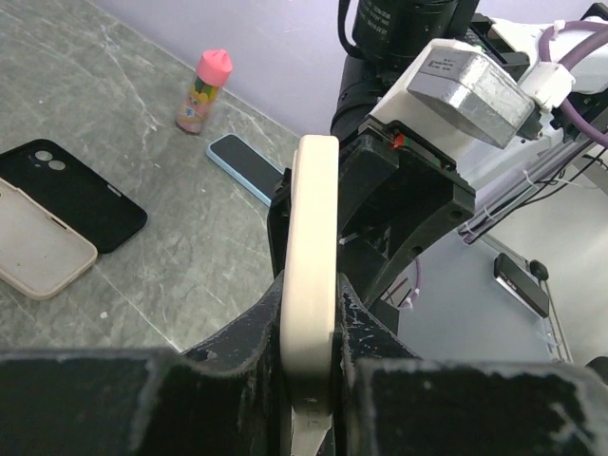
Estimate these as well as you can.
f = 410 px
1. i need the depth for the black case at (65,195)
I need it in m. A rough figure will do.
0.46 m
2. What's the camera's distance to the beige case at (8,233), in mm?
410 mm
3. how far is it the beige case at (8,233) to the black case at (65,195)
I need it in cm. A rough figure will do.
7 cm
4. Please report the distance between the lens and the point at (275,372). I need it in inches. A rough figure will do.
3 in
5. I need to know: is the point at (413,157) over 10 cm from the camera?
yes
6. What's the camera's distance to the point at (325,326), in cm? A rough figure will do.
9 cm
